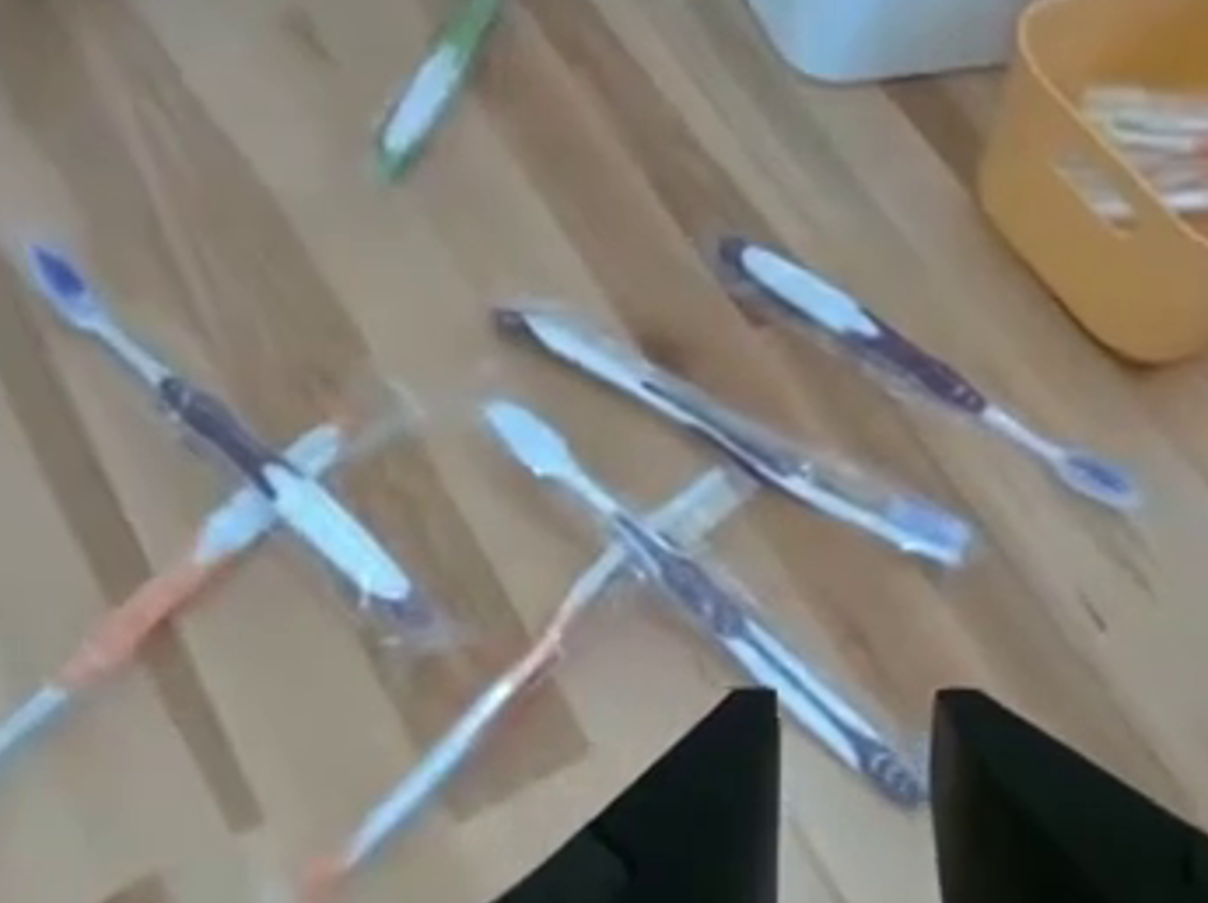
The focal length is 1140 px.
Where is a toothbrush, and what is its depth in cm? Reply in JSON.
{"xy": [814, 302], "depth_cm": 43.4}
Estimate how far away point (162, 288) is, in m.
0.380
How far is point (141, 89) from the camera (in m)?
0.417
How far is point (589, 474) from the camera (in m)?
0.377
